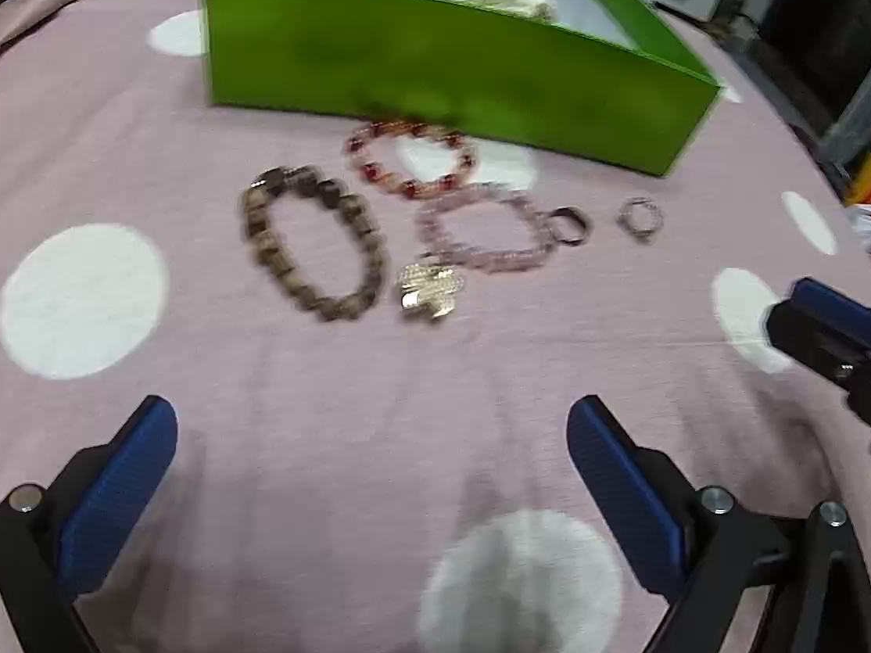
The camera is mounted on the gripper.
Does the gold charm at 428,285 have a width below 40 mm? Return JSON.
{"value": true}
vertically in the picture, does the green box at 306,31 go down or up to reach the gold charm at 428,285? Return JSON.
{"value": "down"}
